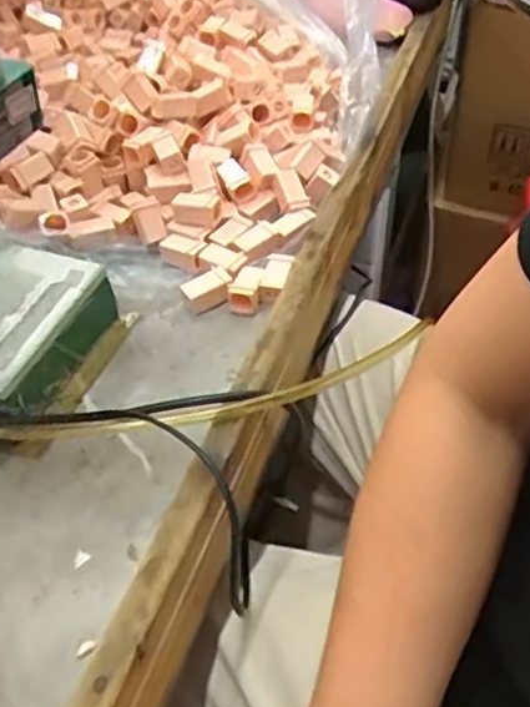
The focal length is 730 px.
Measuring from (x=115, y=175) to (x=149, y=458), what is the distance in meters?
0.27

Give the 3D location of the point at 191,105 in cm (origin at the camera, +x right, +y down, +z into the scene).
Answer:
(-6.3, -21.2, 61.3)

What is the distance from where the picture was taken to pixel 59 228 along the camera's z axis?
0.55 m

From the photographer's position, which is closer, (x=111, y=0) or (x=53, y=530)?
(x=53, y=530)

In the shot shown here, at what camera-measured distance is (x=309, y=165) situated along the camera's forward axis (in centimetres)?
58.5

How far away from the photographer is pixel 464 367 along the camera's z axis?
33.9cm

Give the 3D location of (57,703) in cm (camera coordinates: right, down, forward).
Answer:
(-9.5, 16.1, 34.5)

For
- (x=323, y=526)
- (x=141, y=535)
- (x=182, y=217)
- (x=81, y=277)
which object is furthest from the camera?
(x=323, y=526)

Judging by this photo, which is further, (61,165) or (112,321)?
(61,165)

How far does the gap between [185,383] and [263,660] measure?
0.577ft

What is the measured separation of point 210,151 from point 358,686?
0.42 meters

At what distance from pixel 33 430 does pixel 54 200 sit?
21.7cm

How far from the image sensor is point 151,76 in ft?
2.04

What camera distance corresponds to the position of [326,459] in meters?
0.63

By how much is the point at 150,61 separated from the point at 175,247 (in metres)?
0.21

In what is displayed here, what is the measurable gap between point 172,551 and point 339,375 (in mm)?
160

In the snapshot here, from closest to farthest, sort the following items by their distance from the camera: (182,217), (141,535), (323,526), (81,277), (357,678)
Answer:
(357,678), (141,535), (81,277), (182,217), (323,526)

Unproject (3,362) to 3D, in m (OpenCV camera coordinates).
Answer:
(-0.154, 0.005, 0.431)

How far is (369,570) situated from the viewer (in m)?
0.34

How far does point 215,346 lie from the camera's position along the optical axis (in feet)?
1.65

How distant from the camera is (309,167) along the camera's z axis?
0.58m

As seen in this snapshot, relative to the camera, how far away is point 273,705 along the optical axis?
43.5cm

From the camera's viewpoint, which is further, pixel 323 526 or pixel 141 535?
pixel 323 526
